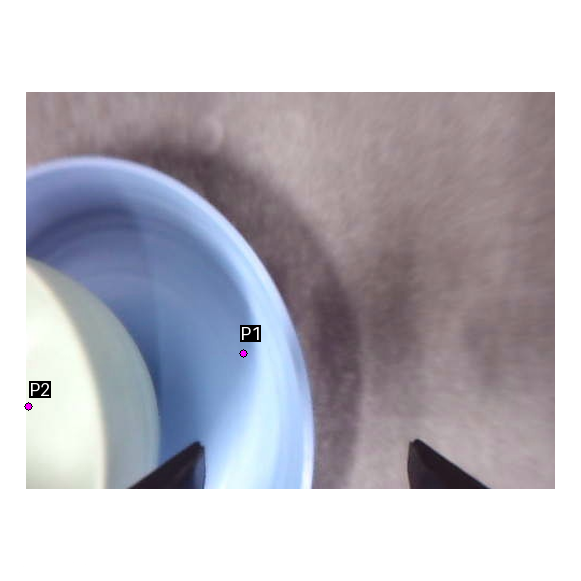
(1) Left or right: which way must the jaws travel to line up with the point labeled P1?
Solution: left
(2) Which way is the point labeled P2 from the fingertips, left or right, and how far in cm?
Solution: left: 12
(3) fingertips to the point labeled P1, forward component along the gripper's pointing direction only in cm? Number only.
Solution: 7
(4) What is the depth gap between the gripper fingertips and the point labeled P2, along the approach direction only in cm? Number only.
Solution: 8
